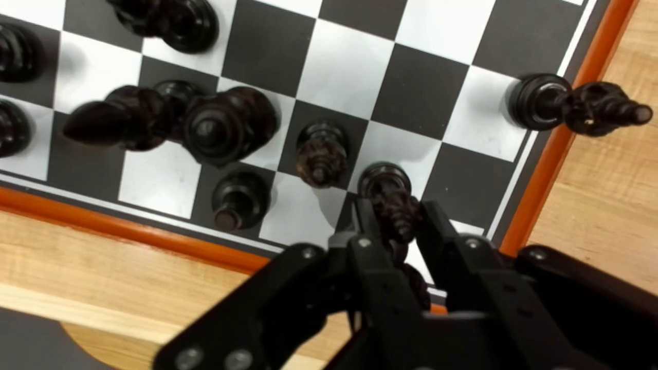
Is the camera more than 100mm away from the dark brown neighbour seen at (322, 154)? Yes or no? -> Yes
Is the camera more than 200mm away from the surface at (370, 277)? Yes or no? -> No
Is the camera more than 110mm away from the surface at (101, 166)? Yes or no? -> Yes
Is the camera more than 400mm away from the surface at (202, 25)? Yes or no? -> No
